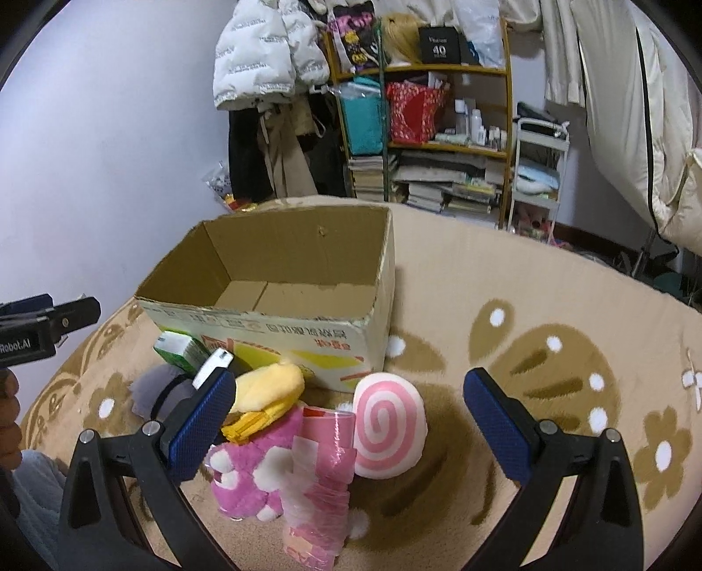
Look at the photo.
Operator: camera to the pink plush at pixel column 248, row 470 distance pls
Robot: roughly 16.1 centimeters
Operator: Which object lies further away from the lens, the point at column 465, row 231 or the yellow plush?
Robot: the point at column 465, row 231
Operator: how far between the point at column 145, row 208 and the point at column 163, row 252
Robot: roughly 23.9 centimeters
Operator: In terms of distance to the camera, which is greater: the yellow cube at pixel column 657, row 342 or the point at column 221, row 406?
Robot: not found
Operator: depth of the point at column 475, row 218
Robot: roughly 101.3 centimeters
